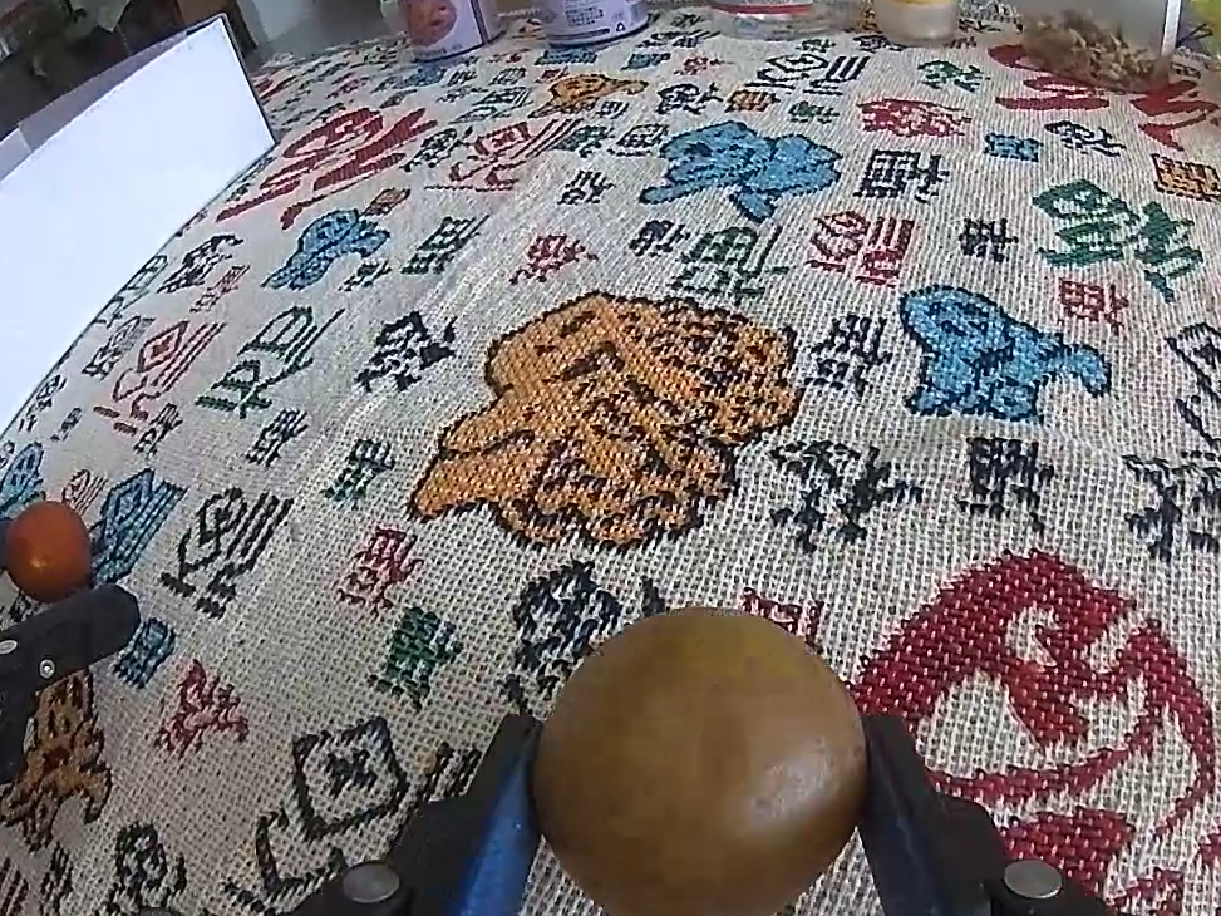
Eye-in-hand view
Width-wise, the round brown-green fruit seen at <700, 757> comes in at 5 centimeters.
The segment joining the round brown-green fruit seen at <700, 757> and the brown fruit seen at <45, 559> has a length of 21 centimeters.
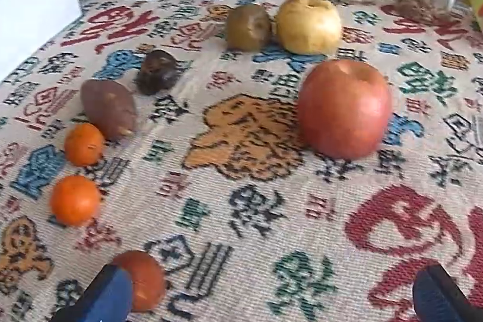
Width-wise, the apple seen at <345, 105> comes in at 6 centimeters.
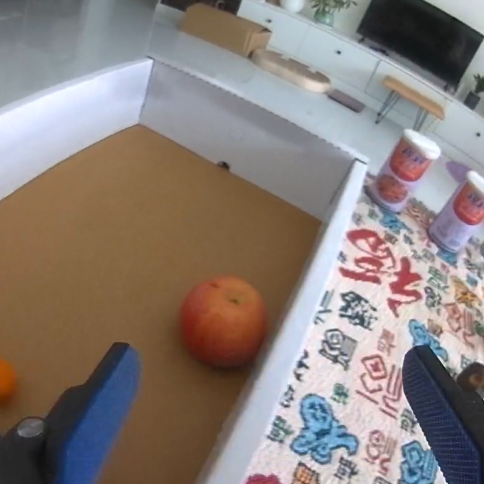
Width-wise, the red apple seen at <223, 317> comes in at 6 centimeters.
